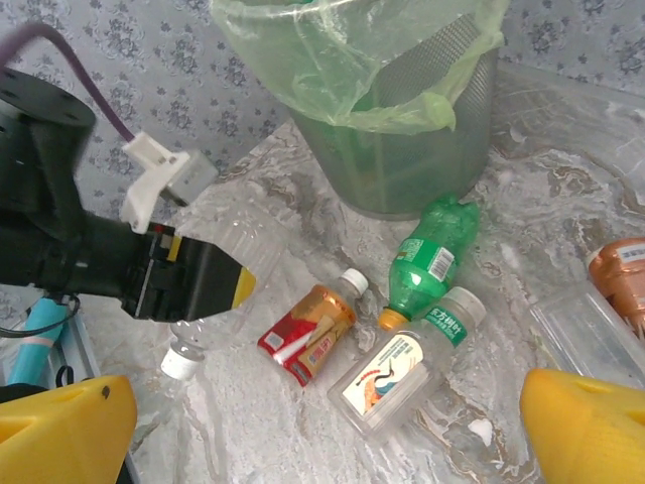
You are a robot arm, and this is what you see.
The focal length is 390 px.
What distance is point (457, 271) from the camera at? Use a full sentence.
Point (457, 271) has a depth from the camera of 430 millimeters.
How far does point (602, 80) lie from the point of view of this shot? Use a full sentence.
Measured from the camera, point (602, 80) is 518 millimeters away.
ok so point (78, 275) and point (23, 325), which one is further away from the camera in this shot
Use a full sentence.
In terms of distance to the camera, between point (78, 275) and point (23, 325) the larger belongs to point (23, 325).
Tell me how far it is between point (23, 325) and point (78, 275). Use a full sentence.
The 3D distance between point (23, 325) and point (78, 275) comes to 488 millimeters.
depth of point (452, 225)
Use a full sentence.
The scene depth at point (452, 225) is 403 millimeters.
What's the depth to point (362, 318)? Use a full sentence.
The depth of point (362, 318) is 437 millimeters.
